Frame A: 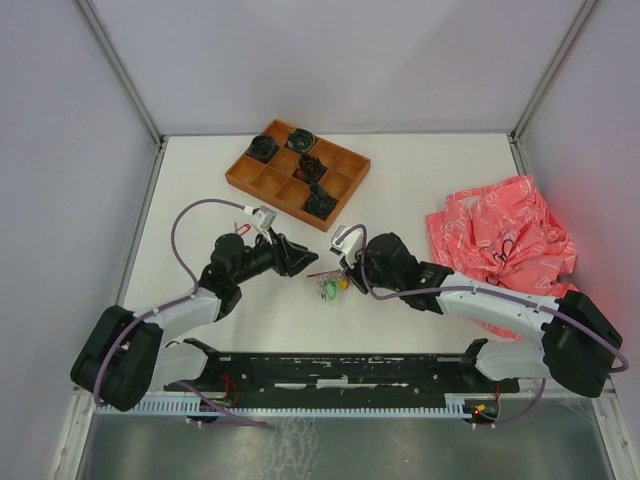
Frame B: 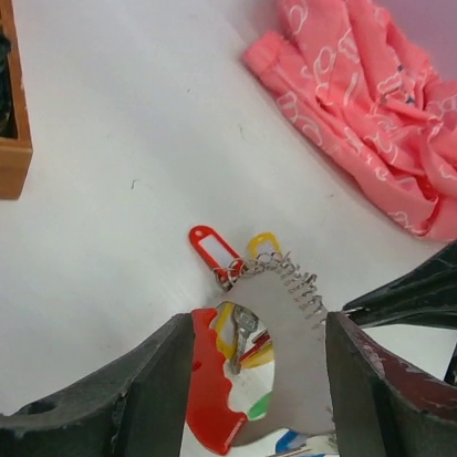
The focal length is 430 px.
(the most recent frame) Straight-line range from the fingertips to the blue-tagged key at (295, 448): 6.0 cm.
